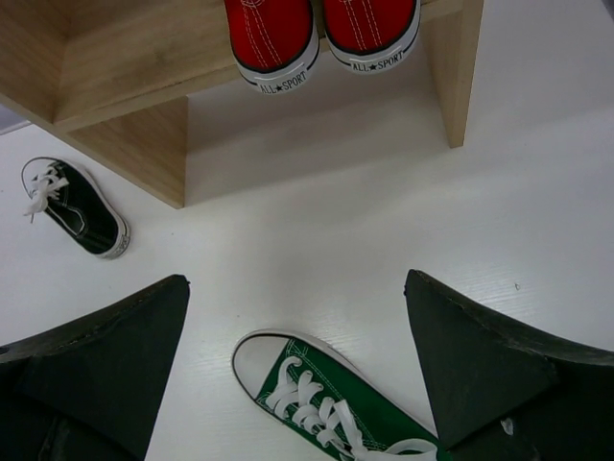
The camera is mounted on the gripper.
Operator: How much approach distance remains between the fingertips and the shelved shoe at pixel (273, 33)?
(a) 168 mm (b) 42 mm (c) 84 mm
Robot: a
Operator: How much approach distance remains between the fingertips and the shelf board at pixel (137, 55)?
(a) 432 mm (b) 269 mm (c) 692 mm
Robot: b
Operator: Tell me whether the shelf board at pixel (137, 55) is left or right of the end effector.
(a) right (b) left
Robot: b
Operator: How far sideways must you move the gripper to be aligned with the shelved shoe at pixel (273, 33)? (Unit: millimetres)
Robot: Left 16 mm
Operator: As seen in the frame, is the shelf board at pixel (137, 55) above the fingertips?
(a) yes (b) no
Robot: a
